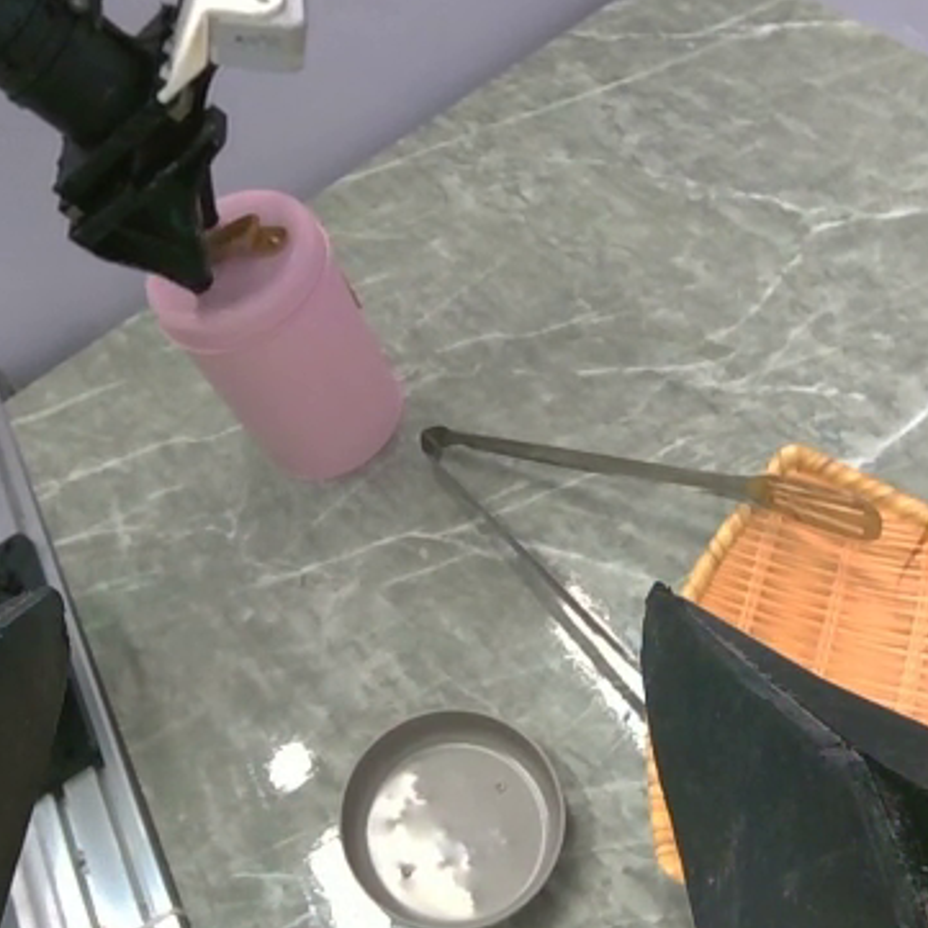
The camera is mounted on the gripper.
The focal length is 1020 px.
Must the end effector translate rightward to align with the lid at pixel [453, 821]?
Answer: yes
How far ahead along the tool axis is the lid at pixel [453, 821] from the TCP?
Answer: 120 mm more.
